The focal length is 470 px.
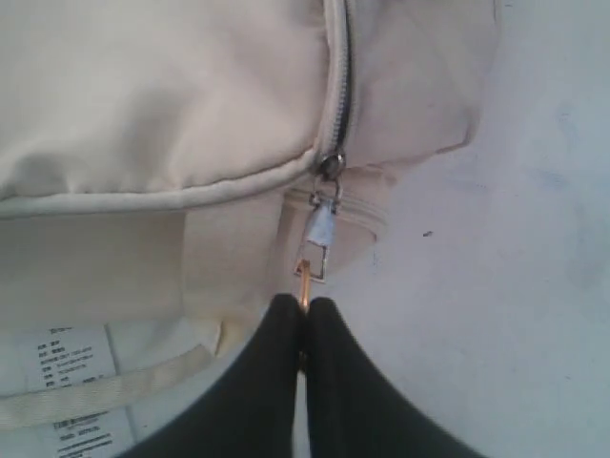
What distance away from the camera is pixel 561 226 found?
13.61 inches

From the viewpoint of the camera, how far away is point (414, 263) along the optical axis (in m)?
0.32

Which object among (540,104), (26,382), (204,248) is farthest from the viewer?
(540,104)

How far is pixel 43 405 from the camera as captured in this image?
0.898 ft

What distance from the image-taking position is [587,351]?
337 millimetres

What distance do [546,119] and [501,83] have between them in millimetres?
43

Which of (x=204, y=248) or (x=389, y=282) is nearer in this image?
(x=204, y=248)

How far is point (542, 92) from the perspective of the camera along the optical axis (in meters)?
0.36

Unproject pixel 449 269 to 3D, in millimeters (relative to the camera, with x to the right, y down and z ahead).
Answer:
(101, 43, 328)

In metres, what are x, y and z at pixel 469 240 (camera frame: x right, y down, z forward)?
(0.117, 0.023, 0.333)

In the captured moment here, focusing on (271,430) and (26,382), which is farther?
(26,382)

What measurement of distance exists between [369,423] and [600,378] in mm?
348

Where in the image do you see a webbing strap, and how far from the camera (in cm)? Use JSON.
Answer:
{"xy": [96, 405], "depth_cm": 27.9}

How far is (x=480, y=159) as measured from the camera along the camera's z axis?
34.2cm

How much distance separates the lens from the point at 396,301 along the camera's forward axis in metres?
0.32

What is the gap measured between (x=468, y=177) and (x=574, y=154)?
88mm

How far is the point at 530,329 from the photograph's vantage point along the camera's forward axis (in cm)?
33.2

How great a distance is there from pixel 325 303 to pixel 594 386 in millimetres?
316
